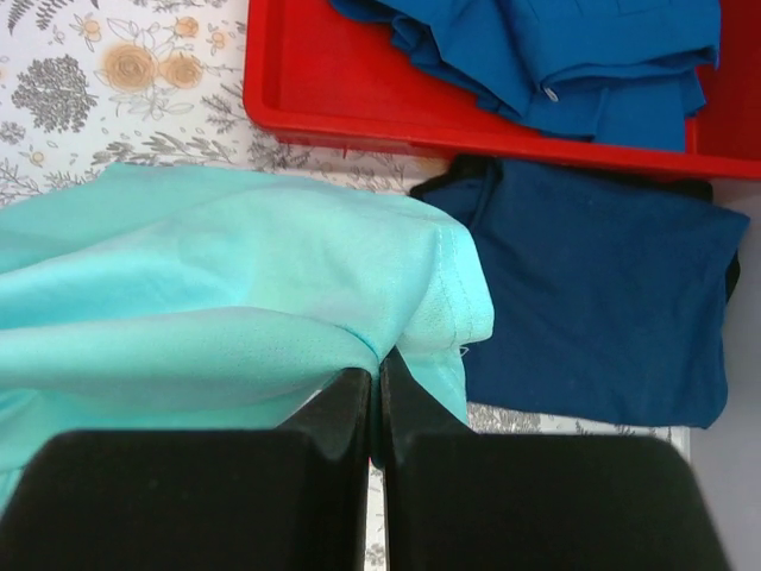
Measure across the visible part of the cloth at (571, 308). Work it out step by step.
True size ≈ 19.7 cm
Edge pixels: (558, 413), (590, 173)
Size in pixels = sqrt((590 - 558)^2 + (413 - 173)^2) = 242 px
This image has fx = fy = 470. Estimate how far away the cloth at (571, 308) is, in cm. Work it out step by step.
Distance = focal length * true size / size in pixels = 470 * 19.7 / 242 = 38.3 cm
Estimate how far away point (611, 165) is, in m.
0.362
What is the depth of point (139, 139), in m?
0.372
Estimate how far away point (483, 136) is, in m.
0.341
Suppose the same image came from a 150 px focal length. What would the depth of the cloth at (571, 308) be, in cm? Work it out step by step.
Distance = focal length * true size / size in pixels = 150 * 19.7 / 242 = 12.2 cm
